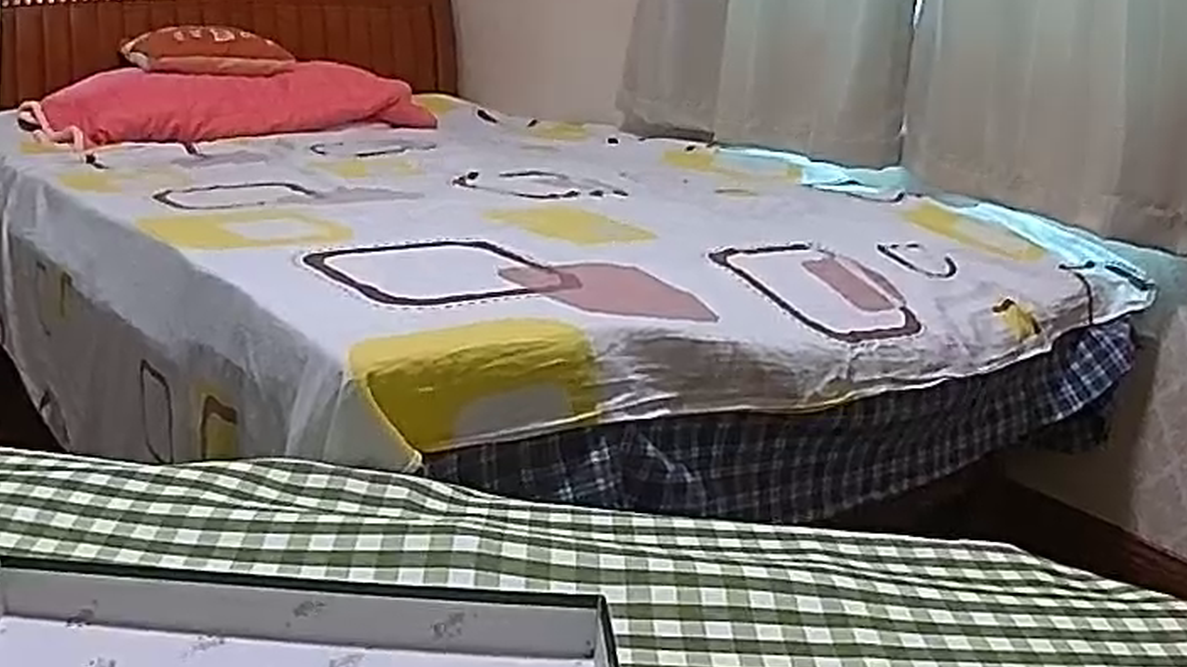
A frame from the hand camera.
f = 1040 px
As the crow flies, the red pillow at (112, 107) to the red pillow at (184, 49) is 10 in.
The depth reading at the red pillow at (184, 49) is 88 in.
